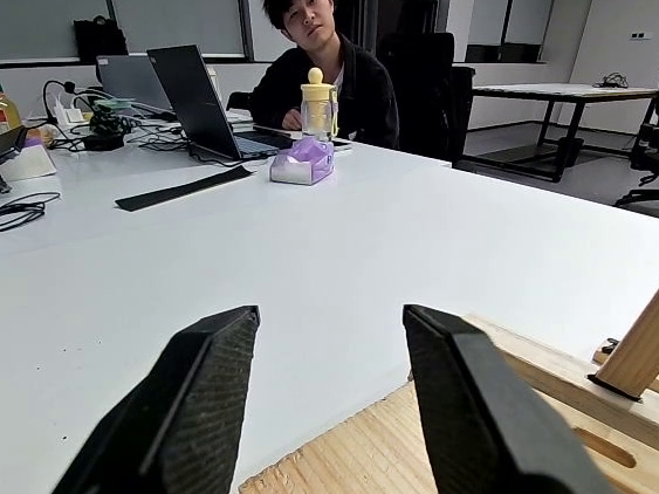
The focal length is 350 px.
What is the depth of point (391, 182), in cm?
69.4
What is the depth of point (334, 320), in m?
0.33
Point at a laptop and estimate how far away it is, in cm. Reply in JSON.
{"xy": [211, 139], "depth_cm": 89.6}
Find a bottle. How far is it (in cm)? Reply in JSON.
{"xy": [321, 95], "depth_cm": 82.2}
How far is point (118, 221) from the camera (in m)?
0.53
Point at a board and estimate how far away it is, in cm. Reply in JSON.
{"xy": [359, 484], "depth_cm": 17.4}
